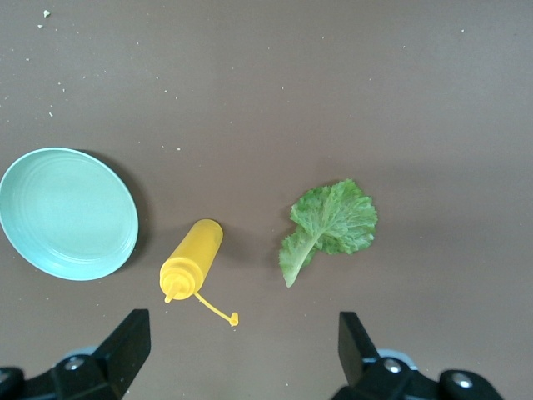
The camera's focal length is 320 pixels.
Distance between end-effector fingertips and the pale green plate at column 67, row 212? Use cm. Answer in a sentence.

Measured at the fingertips, my distance to the pale green plate at column 67, row 212 is 42.4 centimeters.

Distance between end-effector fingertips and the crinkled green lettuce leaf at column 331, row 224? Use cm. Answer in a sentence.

Measured at the fingertips, my distance to the crinkled green lettuce leaf at column 331, row 224 is 30.7 centimeters.

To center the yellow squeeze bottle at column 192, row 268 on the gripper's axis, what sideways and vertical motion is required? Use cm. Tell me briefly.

Go 6.8 centimeters to the left and 3.2 centimeters down.

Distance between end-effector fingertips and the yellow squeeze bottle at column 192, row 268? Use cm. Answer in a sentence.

Measured at the fingertips, my distance to the yellow squeeze bottle at column 192, row 268 is 19.0 centimeters.

